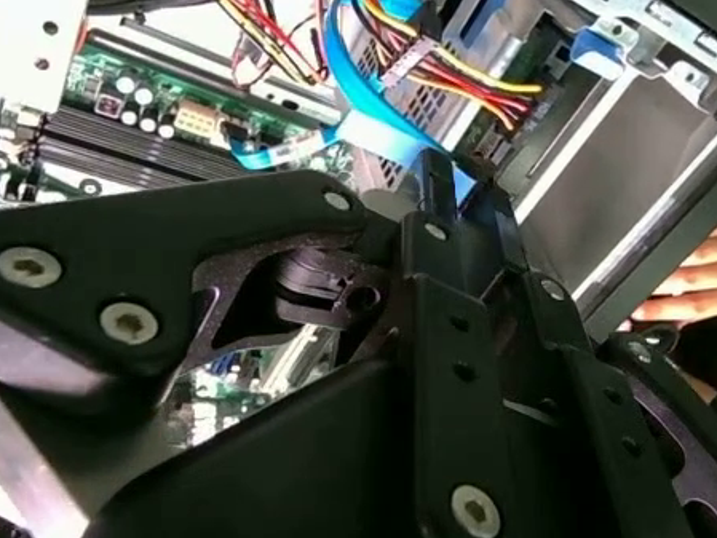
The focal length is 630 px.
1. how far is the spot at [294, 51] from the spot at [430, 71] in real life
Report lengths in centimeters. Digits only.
9.2
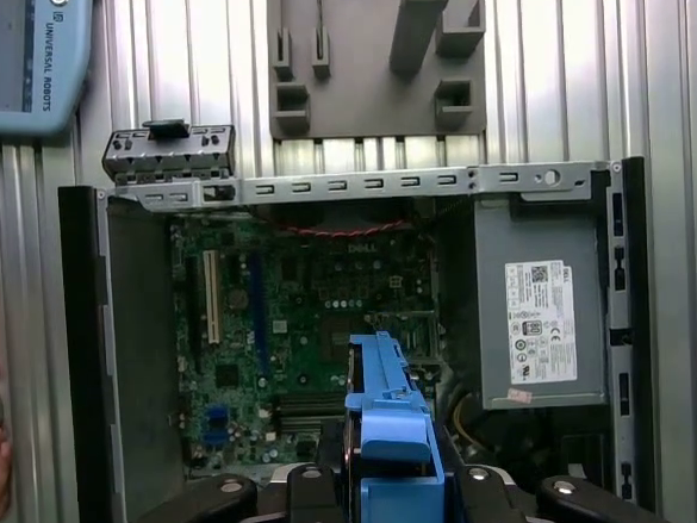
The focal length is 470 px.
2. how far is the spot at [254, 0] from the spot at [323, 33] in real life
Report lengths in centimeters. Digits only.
8.9
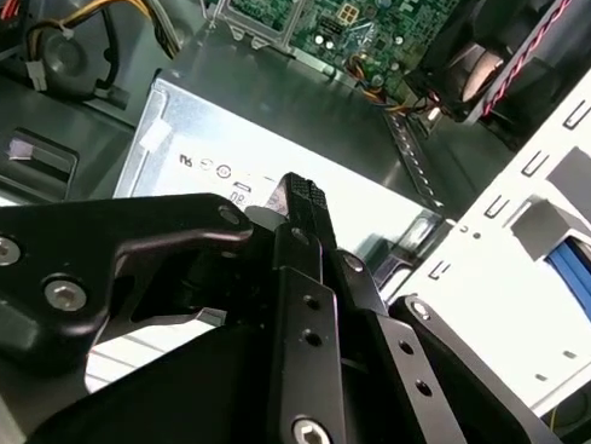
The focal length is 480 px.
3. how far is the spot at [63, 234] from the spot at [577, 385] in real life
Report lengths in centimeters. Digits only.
57.4
